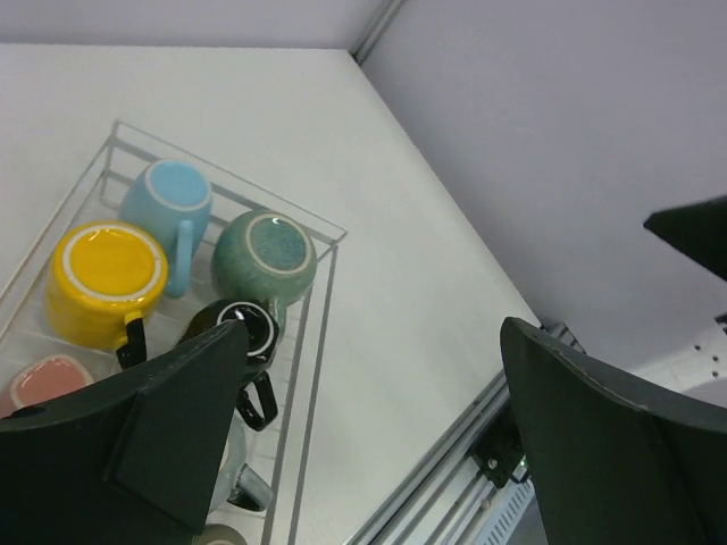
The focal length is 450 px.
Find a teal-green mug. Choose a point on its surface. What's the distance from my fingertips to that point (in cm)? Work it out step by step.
Where the fingertips would meet: at (372, 330), depth ≈ 14.9 cm
Teal-green mug: at (264, 258), depth ≈ 43.2 cm
Forward = object depth - fingertip depth = 43.2 - 14.9 = 28.3 cm
Right of the fingertips ≈ -10.3 cm
Down from the fingertips ≈ -3.4 cm
Straight-line distance = sqrt(forward^2 + right^2 + down^2) = sqrt(28.3^2 + (-10.3)^2 + (-3.4)^2) = 30.3 cm
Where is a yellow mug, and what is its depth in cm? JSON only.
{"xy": [107, 281], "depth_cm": 34.0}
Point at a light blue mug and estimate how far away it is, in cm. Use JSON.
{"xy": [167, 203], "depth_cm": 37.8}
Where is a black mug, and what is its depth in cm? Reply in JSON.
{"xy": [264, 329], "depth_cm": 36.7}
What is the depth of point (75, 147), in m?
0.511
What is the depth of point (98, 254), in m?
0.344
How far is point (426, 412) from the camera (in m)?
0.619
